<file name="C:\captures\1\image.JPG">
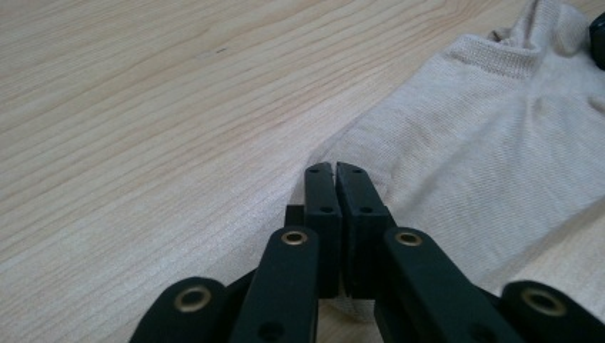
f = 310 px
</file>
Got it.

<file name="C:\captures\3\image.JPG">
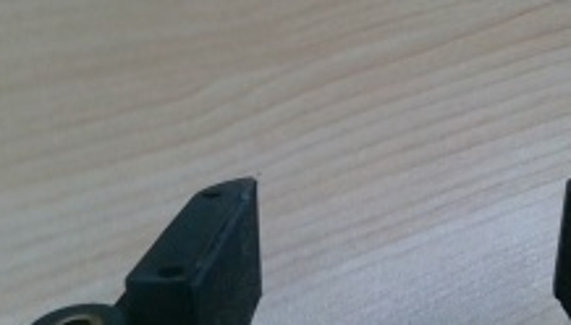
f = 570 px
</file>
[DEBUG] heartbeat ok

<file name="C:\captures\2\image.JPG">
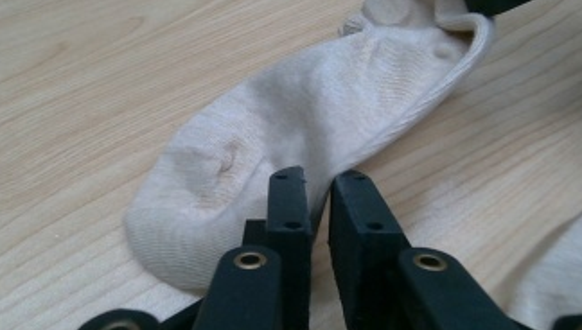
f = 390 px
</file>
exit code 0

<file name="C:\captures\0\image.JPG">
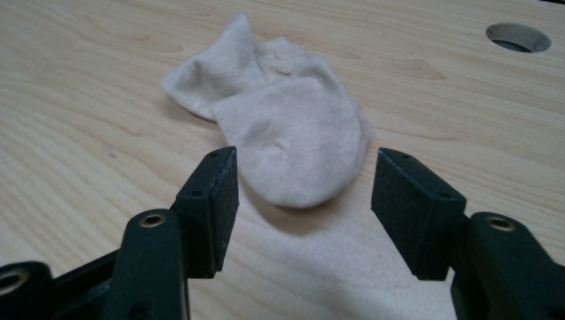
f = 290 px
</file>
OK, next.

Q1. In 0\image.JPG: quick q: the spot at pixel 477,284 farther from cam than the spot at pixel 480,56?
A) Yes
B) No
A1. B

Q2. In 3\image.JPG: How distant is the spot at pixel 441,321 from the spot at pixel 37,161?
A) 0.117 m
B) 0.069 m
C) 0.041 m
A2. A

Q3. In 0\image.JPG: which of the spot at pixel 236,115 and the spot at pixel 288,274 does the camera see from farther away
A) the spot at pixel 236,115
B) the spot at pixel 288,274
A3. A

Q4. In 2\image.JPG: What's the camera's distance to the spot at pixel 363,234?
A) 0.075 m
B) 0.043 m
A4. A

